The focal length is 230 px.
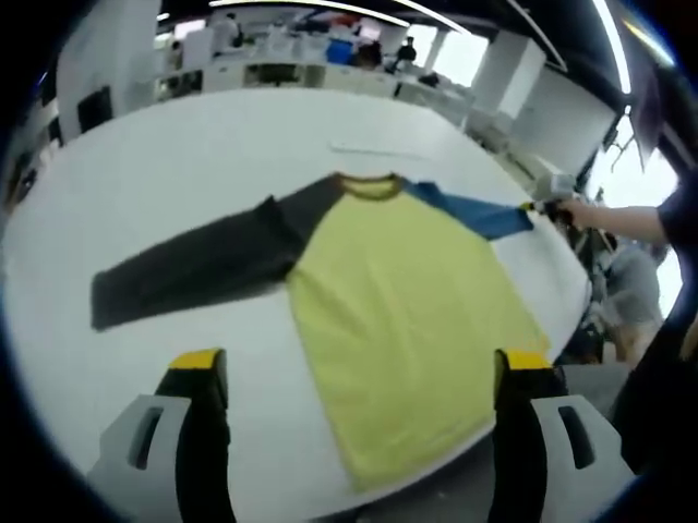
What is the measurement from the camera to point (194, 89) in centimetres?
235.2

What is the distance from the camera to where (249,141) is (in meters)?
0.42

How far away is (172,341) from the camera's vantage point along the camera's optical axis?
6.81 inches

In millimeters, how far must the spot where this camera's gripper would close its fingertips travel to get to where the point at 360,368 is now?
113

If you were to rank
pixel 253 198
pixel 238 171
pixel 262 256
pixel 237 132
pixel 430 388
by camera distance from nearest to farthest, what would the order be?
pixel 430 388 → pixel 262 256 → pixel 253 198 → pixel 238 171 → pixel 237 132

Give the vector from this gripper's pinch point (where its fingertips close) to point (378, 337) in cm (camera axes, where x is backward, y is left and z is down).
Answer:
(-11.8, -2.5, 3.9)

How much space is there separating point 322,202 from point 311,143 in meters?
0.21

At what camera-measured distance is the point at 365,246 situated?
1.037 ft

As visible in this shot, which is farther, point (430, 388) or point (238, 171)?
point (238, 171)

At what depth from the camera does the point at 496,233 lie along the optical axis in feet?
1.43

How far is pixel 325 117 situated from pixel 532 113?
5.08m

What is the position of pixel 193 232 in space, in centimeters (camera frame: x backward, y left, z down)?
(-25.5, 22.3, -3.0)

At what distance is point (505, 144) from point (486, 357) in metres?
3.41

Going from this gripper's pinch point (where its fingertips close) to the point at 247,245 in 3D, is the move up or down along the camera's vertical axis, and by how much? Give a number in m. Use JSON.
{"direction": "up", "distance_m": 0.062}

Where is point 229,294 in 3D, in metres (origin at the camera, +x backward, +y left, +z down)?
(-0.227, 0.144, 0.044)

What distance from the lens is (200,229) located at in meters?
0.26

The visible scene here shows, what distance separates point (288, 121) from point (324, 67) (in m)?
1.83

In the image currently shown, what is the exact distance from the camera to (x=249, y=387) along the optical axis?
17.7 centimetres

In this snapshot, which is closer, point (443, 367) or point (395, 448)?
point (395, 448)

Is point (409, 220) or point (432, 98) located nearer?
point (409, 220)

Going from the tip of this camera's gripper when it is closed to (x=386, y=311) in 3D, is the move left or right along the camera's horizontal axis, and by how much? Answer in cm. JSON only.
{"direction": "right", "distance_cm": 3.5}

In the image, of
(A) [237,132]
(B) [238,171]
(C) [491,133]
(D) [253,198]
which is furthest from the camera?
(C) [491,133]

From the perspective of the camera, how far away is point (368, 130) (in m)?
0.59

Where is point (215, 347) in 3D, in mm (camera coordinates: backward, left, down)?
(-189, 145, 93)

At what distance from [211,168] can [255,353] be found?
34.1 cm

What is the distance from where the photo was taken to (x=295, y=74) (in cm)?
226.1

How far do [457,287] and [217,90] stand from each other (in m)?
2.37
